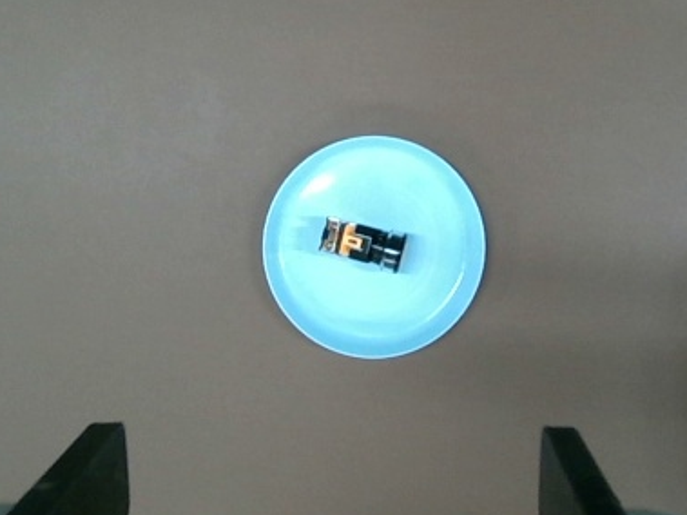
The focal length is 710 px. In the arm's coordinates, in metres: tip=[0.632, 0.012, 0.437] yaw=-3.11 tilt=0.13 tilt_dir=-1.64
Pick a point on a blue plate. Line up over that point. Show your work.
Blue plate: at (365, 310)
Spot straight below the gripper: (360, 292)
Gap right in the picture ≈ 0.004 m
Gap up in the picture ≈ -0.016 m
Picture right, in the arm's axes = (cos(yaw), sin(yaw)) = (cos(-3.11), sin(-3.11)) = (-1.000, -0.032)
Picture up, in the arm's axes = (-sin(yaw), cos(yaw)) = (0.032, -1.000)
Move = gap right × picture right + gap up × picture up = 0.004 × (-1.000, -0.032) + (-0.016) × (0.032, -1.000) = (-0.005, 0.016) m
New position = tip + move = (0.632, 0.012) + (-0.005, 0.016) = (0.627, 0.028) m
Length of the move = √((-0.005)² + 0.016²) = 0.017 m
Lined up before moving (within 0.02 m)? 0.017 < 0.02, so yes
